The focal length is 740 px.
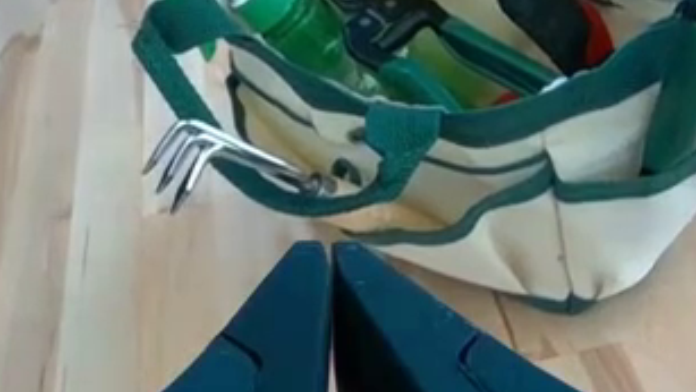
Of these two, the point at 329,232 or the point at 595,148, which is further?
the point at 329,232

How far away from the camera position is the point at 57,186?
455mm

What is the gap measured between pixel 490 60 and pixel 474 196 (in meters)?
0.06

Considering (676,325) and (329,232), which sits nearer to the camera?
(676,325)

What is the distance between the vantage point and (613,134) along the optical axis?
24.9 centimetres

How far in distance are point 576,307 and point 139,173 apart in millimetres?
265

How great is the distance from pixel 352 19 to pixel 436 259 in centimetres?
10.8

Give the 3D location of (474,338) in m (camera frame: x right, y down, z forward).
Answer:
(0.012, 0.014, 0.077)

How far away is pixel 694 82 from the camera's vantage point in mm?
227

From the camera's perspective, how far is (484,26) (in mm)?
304

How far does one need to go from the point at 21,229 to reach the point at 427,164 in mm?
284

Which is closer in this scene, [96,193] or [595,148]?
[595,148]

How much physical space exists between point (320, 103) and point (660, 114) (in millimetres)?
110

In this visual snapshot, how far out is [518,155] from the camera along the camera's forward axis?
25.8cm

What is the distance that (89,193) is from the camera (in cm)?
44.7

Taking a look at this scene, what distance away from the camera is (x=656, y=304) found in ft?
1.11

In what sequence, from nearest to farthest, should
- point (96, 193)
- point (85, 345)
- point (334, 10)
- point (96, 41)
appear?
1. point (334, 10)
2. point (85, 345)
3. point (96, 193)
4. point (96, 41)

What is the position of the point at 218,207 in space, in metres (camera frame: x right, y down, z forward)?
(-0.075, 0.006, 0.421)

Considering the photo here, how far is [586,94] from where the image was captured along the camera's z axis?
0.24 metres

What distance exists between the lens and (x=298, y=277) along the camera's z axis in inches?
3.59

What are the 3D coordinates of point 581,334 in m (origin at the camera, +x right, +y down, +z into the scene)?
(0.100, 0.060, 0.337)

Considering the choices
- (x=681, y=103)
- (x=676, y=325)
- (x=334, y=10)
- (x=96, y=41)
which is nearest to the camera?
(x=681, y=103)
